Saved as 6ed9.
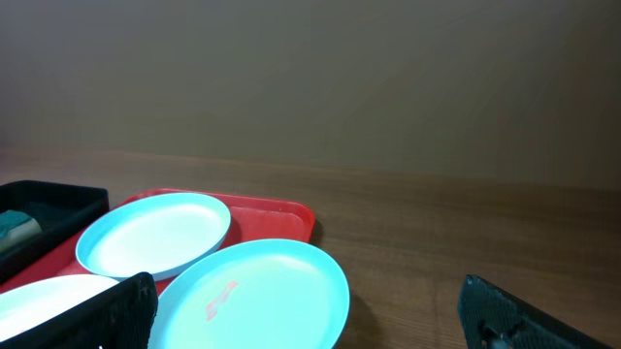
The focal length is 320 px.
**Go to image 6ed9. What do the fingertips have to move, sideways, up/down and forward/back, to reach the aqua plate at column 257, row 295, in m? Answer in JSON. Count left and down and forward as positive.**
{"left_m": 0.052, "down_m": 0.175, "forward_m": 0.168}

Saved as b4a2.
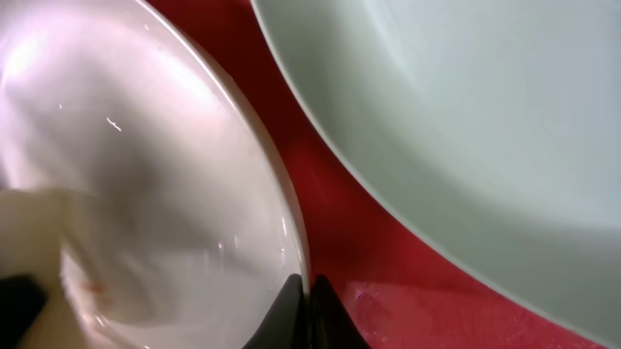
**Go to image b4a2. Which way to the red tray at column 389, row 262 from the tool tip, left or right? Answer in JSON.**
{"value": "right"}

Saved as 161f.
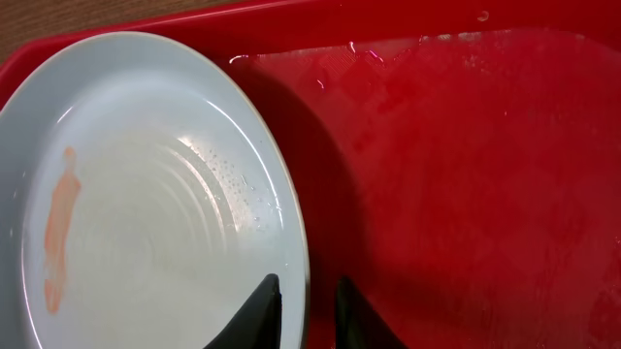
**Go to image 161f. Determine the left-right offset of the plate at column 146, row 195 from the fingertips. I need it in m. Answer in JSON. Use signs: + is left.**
{"left_m": 0.070}

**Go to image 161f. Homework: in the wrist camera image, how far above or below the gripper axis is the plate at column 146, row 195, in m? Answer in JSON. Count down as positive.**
{"down_m": -0.006}

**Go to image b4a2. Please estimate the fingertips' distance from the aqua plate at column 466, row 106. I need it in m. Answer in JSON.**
{"value_m": 0.066}

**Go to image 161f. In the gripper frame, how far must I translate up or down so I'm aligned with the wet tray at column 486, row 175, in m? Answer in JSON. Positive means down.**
{"down_m": -0.030}

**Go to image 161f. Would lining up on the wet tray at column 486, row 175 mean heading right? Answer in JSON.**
{"value": true}

